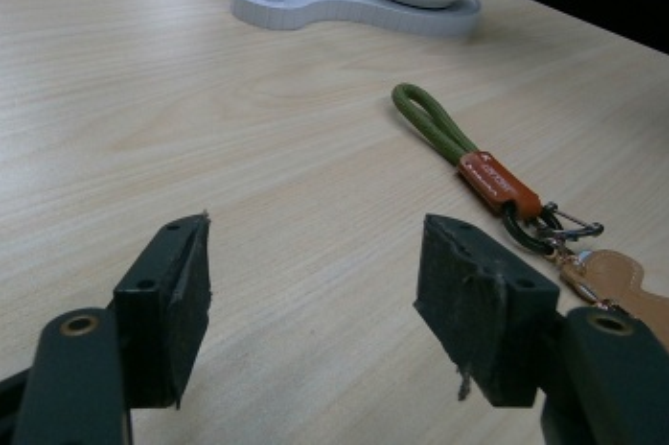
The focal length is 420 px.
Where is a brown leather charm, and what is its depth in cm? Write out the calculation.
Position in the image: (501, 188)
Endpoints: (462, 156), (533, 218)
Apparent size = √((533 − 462)² + (218 − 156)²) = 94 px
Physical size ≈ 4.2 cm
Distance from the camera = focal length × physical size ÷ apparent size = 420 × 4.2 ÷ 94 = 18.8 cm
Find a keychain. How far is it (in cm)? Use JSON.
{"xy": [602, 273], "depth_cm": 16.5}
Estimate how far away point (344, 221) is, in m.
0.170
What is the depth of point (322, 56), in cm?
27.7
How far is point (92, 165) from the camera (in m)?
0.168
